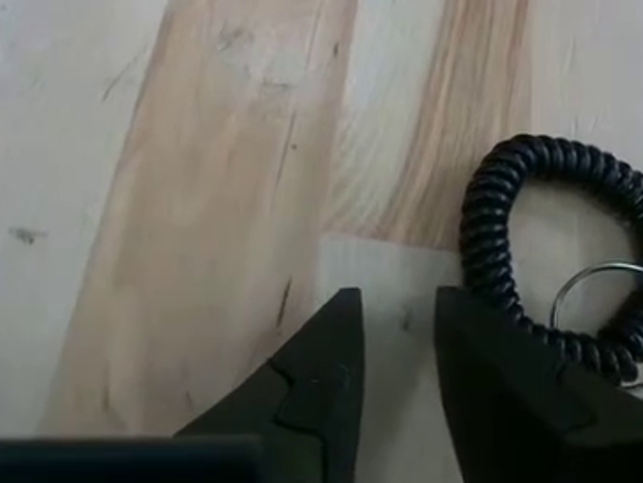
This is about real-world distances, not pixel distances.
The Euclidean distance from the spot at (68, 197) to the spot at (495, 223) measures 0.084 m.
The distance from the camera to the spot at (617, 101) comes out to 0.131 m.
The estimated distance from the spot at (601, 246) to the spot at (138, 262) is 0.094 m.
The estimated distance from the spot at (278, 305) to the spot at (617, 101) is 0.092 m.
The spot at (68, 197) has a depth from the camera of 0.116 m.
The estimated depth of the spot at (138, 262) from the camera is 0.112 m.
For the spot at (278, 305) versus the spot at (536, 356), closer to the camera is the spot at (536, 356).
